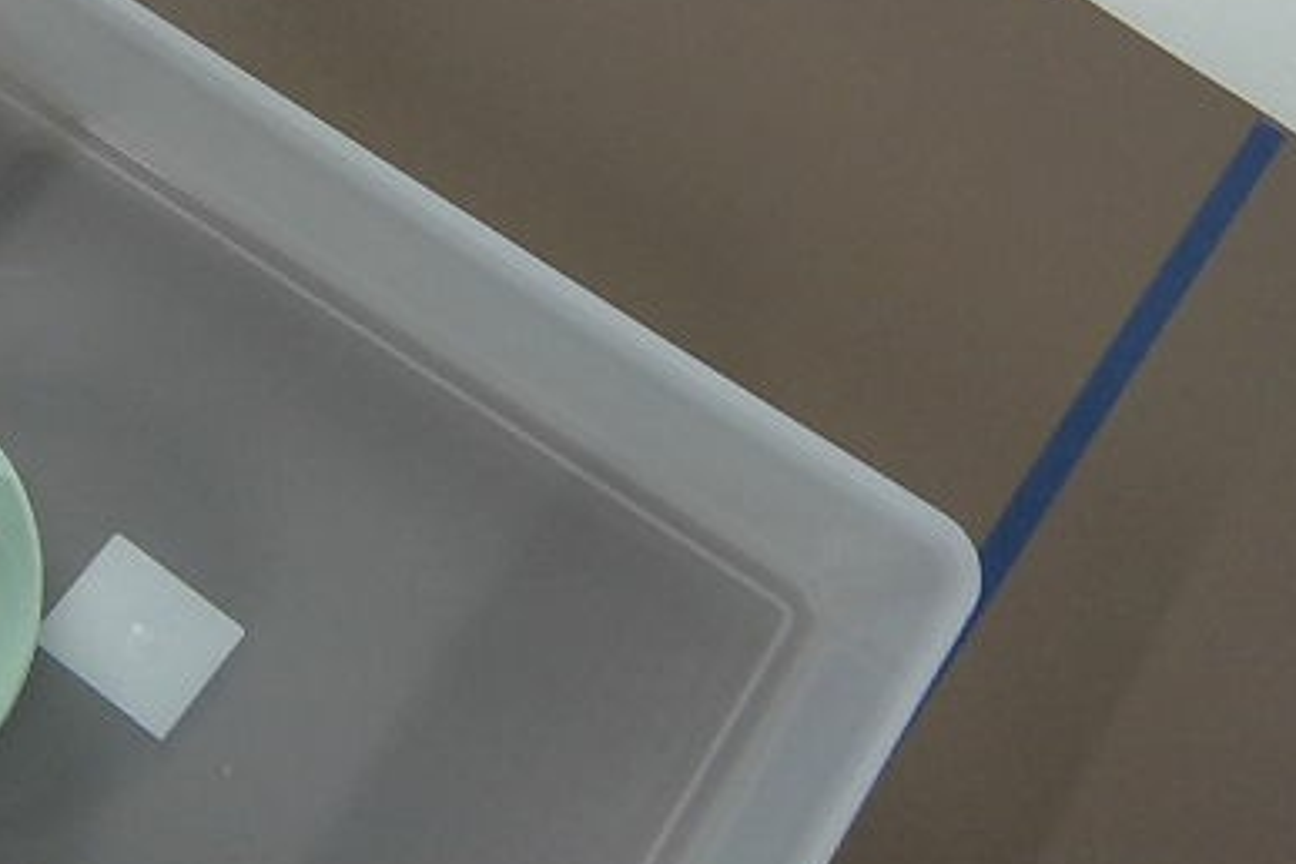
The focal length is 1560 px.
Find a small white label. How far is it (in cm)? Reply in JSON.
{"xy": [132, 627], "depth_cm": 41.3}
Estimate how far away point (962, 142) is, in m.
0.47
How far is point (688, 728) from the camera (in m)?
0.41
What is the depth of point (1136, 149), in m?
0.48
